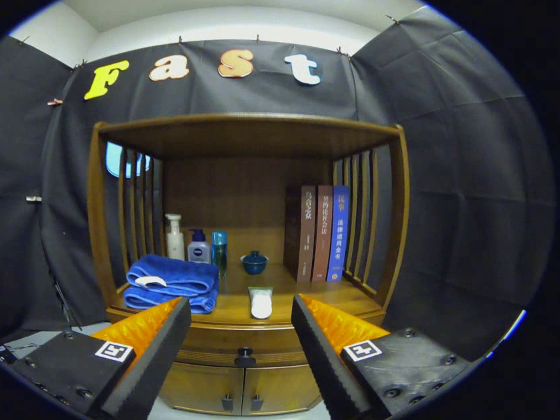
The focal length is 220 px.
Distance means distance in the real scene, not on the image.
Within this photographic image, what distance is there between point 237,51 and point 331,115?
2.488 ft

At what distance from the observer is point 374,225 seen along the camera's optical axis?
44.7cm

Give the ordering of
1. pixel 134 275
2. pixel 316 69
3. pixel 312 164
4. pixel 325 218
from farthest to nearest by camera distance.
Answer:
pixel 316 69
pixel 312 164
pixel 325 218
pixel 134 275

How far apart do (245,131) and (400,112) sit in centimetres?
97.4

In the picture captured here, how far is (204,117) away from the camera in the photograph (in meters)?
0.29

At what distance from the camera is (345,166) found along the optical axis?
0.58 metres

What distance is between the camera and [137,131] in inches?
11.58

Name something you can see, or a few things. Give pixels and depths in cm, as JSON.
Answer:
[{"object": "drawer", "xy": [244, 340], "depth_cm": 31.0}, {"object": "white tube", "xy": [261, 302], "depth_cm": 37.0}, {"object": "blue-capped lotion bottle", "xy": [199, 247], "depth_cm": 52.8}, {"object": "folded blue towel", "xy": [173, 283], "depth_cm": 35.0}, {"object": "white pump bottle", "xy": [174, 237], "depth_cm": 50.0}, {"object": "small blue lidded cup", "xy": [254, 263], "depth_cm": 53.9}]

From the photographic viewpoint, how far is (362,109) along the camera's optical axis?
1.11 metres

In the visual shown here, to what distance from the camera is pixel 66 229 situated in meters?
0.74

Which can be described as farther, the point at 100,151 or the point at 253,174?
the point at 253,174

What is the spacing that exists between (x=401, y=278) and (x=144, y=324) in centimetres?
106.2

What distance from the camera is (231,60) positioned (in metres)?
1.00

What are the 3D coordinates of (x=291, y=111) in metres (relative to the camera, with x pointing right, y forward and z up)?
(0.082, 1.060, 0.598)

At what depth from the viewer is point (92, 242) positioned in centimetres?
26.4

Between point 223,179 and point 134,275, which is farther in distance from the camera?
point 223,179

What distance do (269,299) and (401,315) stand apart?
0.83 m

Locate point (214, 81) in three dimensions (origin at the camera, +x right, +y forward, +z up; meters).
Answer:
(-0.326, 0.971, 0.821)
